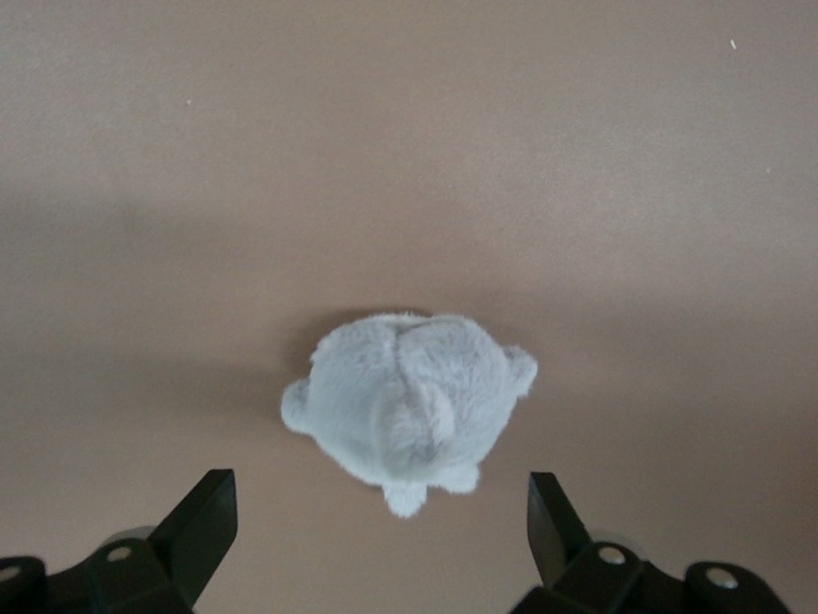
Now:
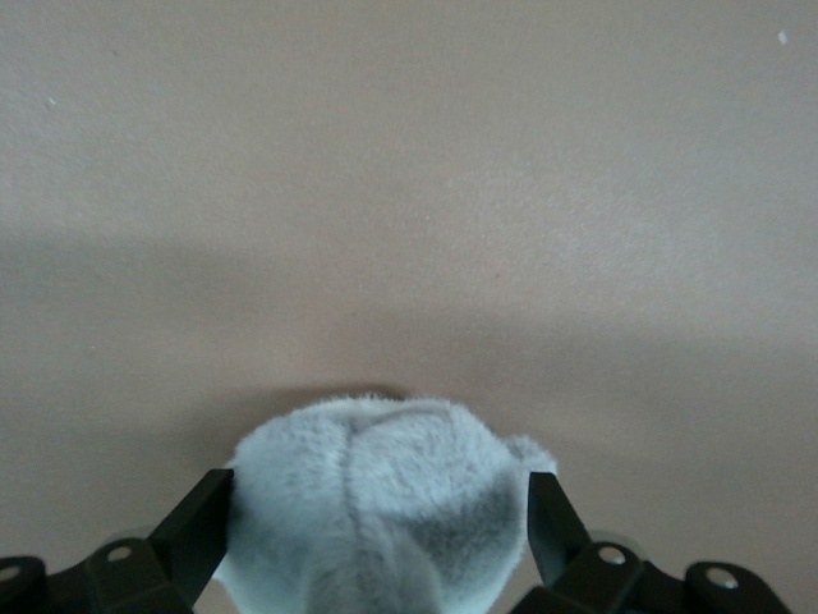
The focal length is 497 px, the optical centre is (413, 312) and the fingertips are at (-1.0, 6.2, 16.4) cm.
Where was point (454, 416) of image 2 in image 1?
[466, 324]
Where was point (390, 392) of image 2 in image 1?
[421, 310]
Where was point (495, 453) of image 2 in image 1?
[493, 350]
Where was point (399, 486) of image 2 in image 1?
[430, 361]
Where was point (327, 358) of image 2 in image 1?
[376, 287]
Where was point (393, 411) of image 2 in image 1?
[424, 321]
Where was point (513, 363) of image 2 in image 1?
[511, 295]
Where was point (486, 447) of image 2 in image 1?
[487, 345]
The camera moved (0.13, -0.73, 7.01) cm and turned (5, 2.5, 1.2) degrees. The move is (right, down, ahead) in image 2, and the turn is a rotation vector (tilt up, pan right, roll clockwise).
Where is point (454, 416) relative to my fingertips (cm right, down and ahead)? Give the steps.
In image 1: (466, 324)
Lens distortion: small
Corrected for the turn = (466, 324) rotated by (-5, -2.5, -1.2) degrees = (445, 367)
Disparity in y = 367 - 416 = -49 px
Pixels from centre = 367 - 312 = 55 px
Depth = (focal length * move down - pixels from centre * move ahead) / disparity = (497 * (-0.73) - 55 * 7.01) / (-49) = (-362.81 - 385.55) / (-49) = -748.36 / (-49) = 15.3 cm
Right of the camera = (x - centre x) * depth / focal length = (454 - 413) * 15.3 / 497 = 1.3 cm
Down from the camera = (y - centre y) * depth / focal length = (416 - 312) * 15.3 / 497 = 3.2 cm
From the fingertips = (right, down, depth) - fingertips = (1.3, 3.2, 15.3) - (-1.0, 6.2, 16.4) = (2.3, -3.0, -1.1) cm
If I closed now, would that point be between the fingertips? no
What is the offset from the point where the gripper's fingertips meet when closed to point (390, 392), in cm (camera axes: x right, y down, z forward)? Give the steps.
In image 1: (421, 310)
Lens distortion: small
Corrected for the turn = (421, 310) rotated by (-5, -2.5, -1.2) degrees = (400, 354)
Disparity in y = 354 - 392 = -38 px
Pixels from centre = 354 - 312 = 42 px
Depth = (focal length * move down - pixels from centre * move ahead) / disparity = (497 * (-0.73) - 42 * 7.01) / (-38) = (-362.81 - 294.42) / (-38) = -657.23 / (-38) = 17.3 cm
Right of the camera = (x - centre x) * depth / focal length = (390 - 413) * 17.3 / 497 = -0.8 cm
Down from the camera = (y - centre y) * depth / focal length = (392 - 312) * 17.3 / 497 = 2.8 cm
From the fingertips = (right, down, depth) - fingertips = (-0.8, 2.8, 17.3) - (-1.0, 6.2, 16.4) = (0.2, -3.4, 0.9) cm
If I closed now, would that point be between the fingertips? no
